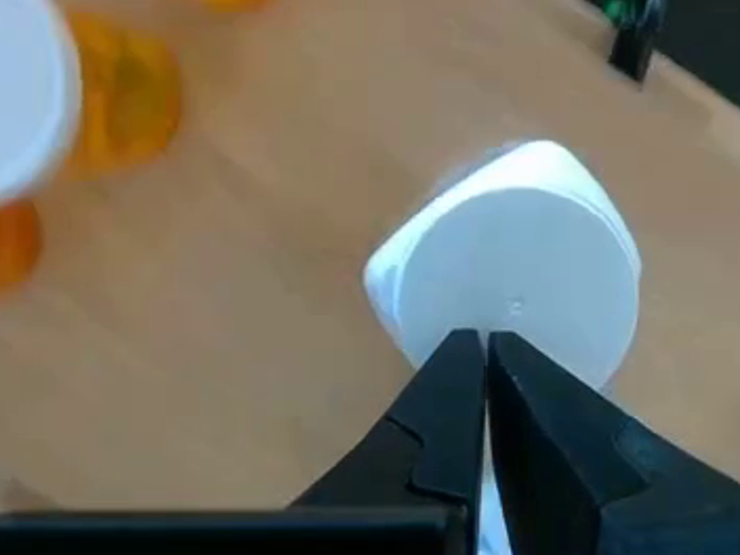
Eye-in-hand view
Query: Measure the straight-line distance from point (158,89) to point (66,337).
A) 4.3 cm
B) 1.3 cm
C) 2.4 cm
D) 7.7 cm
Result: D
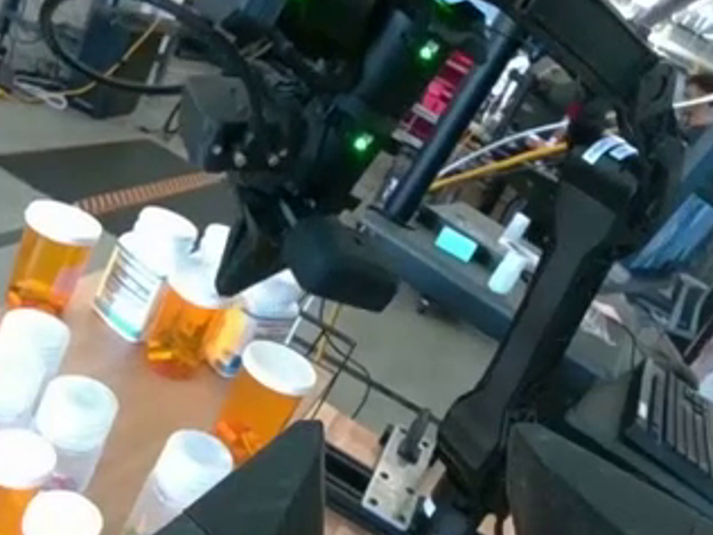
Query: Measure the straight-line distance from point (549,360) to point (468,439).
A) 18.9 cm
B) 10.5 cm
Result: B
